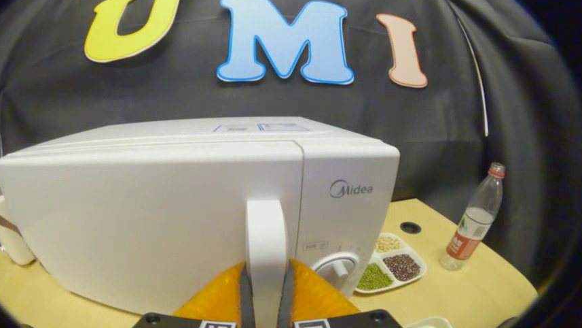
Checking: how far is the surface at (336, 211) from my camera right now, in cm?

Approximately 14.7 cm.

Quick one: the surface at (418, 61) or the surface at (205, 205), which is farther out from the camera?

The surface at (418, 61), I'd say.

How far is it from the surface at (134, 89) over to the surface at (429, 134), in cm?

roughly 85.8 cm

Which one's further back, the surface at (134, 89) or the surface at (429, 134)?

Probably the surface at (429, 134).

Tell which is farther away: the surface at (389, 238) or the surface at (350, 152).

My answer is the surface at (389, 238).

